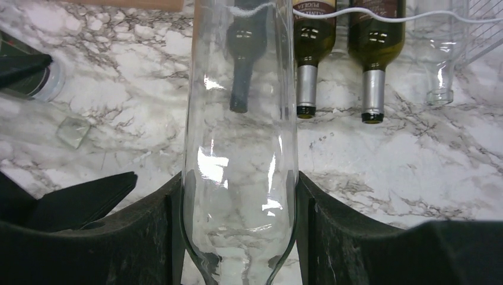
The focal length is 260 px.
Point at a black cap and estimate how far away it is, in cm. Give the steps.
Position in the image: (371, 119)
Edges: (362, 118), (383, 118)
Apparent span = 383 - 362 = 21 px
True span: about 2.7 cm
Depth = focal length * true span / apparent span = 260 * 2.7 / 21 = 33.4 cm
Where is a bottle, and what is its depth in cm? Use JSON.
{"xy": [376, 37], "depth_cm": 33.7}
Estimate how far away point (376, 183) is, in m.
0.375
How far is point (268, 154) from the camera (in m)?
0.116
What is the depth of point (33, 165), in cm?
41.9
